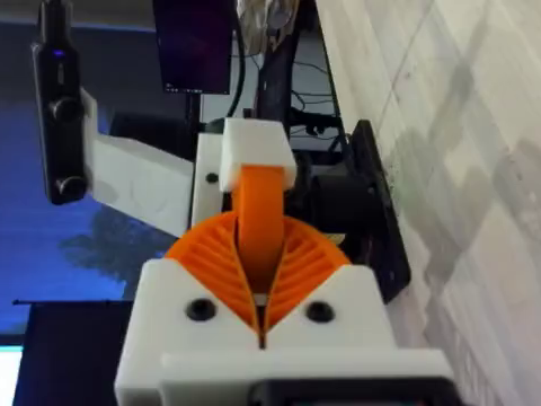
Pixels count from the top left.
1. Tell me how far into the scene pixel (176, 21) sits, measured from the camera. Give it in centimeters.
Looks like 169.2 centimeters.
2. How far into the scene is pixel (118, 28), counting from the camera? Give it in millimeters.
Somewhere near 3339 millimeters.
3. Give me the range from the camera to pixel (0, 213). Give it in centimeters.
Roughly 232.2 centimeters from the viewpoint.
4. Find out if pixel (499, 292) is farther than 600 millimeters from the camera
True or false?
false
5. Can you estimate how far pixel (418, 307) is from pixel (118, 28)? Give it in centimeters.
Around 362.4 centimeters, point to point.
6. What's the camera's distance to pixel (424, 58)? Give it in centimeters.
Its depth is about 36.5 centimeters.
